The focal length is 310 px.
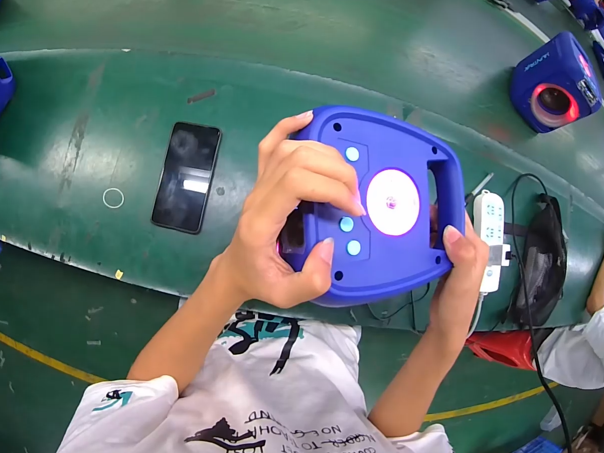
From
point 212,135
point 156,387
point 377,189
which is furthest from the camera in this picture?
point 212,135

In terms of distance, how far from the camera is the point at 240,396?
0.34 meters

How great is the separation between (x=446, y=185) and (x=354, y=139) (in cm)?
11.2

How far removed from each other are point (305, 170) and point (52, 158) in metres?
0.47

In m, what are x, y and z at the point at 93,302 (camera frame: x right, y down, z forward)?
(-0.864, 0.347, 1.063)

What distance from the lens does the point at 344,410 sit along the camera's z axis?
36.2cm

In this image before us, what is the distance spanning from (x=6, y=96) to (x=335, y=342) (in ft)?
2.66

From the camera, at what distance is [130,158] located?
1.387 feet

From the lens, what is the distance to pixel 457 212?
0.867ft

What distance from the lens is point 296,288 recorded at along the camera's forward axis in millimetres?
209

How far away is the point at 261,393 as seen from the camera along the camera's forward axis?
36.7cm

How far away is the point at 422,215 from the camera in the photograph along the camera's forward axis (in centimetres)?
25.3

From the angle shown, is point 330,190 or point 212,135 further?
point 212,135

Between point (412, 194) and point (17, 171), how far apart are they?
624mm

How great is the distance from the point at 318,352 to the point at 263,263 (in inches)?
14.52

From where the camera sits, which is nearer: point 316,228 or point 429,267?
point 316,228

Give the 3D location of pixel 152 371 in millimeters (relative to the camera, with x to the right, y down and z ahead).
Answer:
(-180, 192, 330)

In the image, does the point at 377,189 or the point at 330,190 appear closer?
the point at 330,190

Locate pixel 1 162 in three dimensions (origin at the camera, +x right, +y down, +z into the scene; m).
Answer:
(-0.563, -0.120, 0.365)

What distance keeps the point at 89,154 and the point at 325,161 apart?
0.42 meters

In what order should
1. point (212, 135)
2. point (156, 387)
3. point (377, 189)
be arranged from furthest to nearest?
point (212, 135) → point (156, 387) → point (377, 189)

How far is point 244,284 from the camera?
24.2cm

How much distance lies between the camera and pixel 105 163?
41.2 cm
